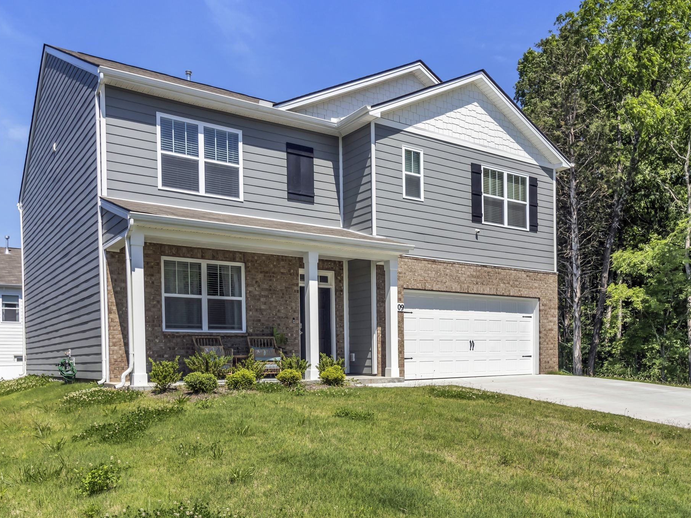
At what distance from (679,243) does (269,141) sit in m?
14.4

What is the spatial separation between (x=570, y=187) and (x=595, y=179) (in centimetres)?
111

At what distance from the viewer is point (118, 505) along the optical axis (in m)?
4.92

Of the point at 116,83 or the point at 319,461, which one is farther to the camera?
the point at 116,83

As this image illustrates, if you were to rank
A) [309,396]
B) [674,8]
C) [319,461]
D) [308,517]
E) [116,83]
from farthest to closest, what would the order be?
[674,8]
[116,83]
[309,396]
[319,461]
[308,517]

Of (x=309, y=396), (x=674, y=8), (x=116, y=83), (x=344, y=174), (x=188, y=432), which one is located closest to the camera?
(x=188, y=432)

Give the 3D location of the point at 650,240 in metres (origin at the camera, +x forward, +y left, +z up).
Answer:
(22.86, -11.20, 0.67)

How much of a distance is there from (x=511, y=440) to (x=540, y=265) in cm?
1091

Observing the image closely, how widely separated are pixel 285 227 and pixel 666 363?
1512cm

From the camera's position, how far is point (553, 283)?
57.2 ft

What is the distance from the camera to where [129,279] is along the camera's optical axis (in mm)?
10473

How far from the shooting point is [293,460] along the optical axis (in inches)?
232

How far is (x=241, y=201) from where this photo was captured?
523 inches

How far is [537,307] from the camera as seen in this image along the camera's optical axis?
55.9ft

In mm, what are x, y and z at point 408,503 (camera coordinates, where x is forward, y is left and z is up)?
(4947, -495, -1926)

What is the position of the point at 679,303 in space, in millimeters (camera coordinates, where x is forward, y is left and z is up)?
(20956, -11249, -1497)

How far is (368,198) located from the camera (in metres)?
14.0

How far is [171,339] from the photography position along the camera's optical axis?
12140 millimetres

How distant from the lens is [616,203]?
2185 centimetres

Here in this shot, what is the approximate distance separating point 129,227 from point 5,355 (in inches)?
865

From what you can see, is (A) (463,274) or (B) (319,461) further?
(A) (463,274)

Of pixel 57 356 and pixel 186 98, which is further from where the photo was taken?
pixel 57 356

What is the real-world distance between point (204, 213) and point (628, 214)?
718 inches
